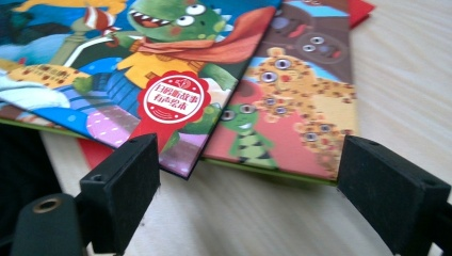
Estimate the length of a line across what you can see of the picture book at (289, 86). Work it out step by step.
Actual size ≈ 6.3 cm
Edge pixels: (248, 67), (355, 117)
Apparent size = √((355 - 248)² + (117 - 67)²) = 118 px
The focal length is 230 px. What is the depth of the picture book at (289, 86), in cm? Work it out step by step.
Distance = focal length × actual size / apparent size = 230 × 6.3 / 118 = 12.3 cm
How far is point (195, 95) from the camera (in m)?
0.108
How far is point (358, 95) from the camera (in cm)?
16.0
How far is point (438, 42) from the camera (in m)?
0.180
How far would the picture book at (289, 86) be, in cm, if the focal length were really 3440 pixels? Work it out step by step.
Distance = focal length × actual size / apparent size = 3440 × 6.3 / 118 = 183.7 cm
